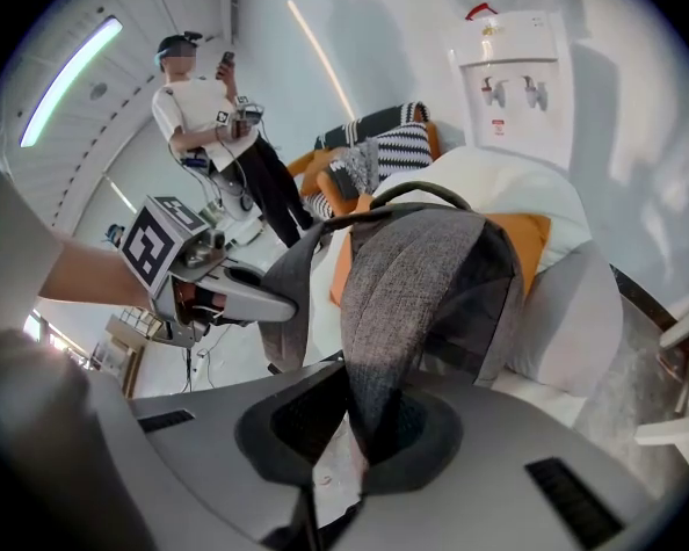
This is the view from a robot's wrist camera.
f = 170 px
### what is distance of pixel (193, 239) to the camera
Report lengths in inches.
I'd say 5.8 in.

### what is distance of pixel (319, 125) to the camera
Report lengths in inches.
I'd say 59.9 in.

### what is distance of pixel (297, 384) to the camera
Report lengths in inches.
I'd say 2.9 in.

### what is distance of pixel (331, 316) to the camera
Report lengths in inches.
I'd say 23.5 in.

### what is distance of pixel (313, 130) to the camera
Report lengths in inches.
I'd say 65.7 in.

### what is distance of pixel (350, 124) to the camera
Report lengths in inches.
I'd say 43.5 in.

